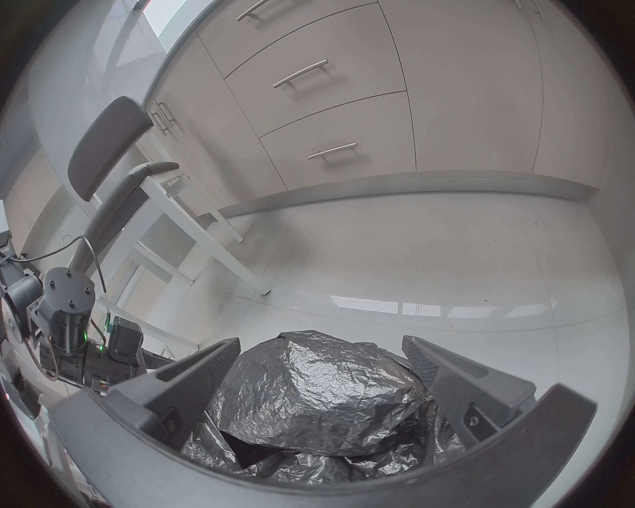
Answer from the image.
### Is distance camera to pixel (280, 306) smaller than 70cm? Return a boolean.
true

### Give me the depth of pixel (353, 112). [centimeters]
Pixel (353, 112) lies at roughly 35.7cm from the camera.

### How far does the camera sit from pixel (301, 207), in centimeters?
Measured from the camera, pixel (301, 207) is 75.0cm away.

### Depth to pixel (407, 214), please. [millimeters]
The distance between the lens and pixel (407, 214) is 492mm.

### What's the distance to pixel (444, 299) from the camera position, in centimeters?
The camera is separated from pixel (444, 299) by 30.8cm.

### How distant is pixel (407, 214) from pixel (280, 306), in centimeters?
The direct distance between pixel (280, 306) and pixel (407, 214) works out to 47.3cm.

